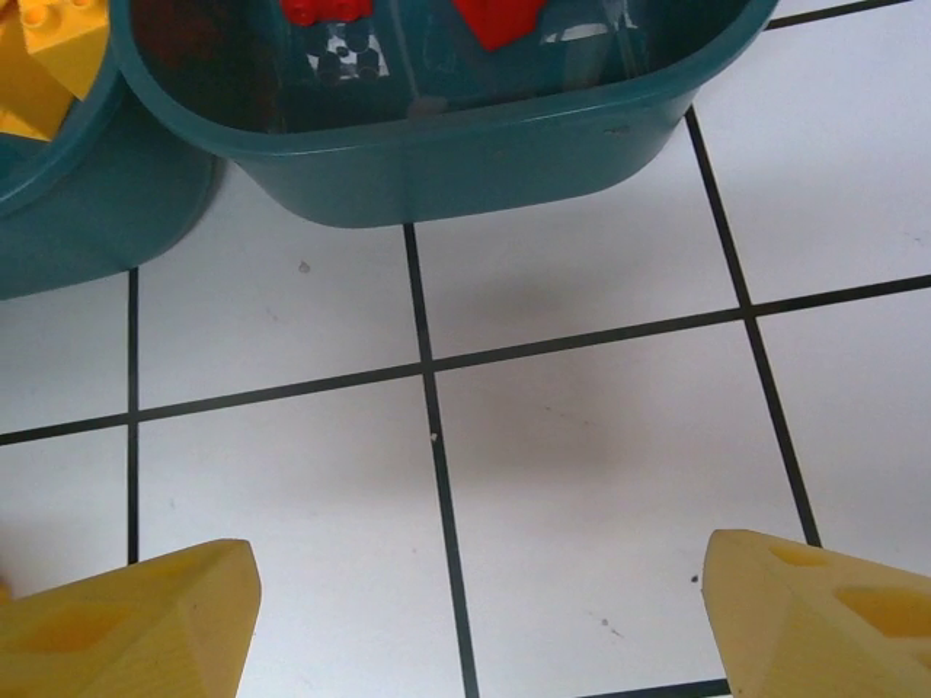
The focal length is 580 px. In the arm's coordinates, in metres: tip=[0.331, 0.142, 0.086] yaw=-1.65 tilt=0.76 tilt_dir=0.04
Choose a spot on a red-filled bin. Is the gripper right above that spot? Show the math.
Red-filled bin: pixel (466, 160)
Where the gripper would land: (508, 550)
Gap right in the image ≈ -0.002 m
Gap up in the image ≈ 0.091 m
Image right, in the arm's axes = (cos(yaw), sin(yaw)) = (cos(-1.65), sin(-1.65)) = (-0.079, -0.997)
Image up, in the arm's axes = (-sin(yaw), cos(yaw)) = (0.997, -0.079)
Move = gap right × image right + gap up × image up = -0.002 × (-0.079, -0.997) + 0.091 × (0.997, -0.079) = (0.091, -0.005) m
Goal = tip + move = (0.331, 0.142) + (0.091, -0.005) = (0.422, 0.137) m
Distance to move = √(0.091² + (-0.005)²) = 0.091 m
Lined up (within 0.02 m)? 0.091 ≥ 0.02, so no
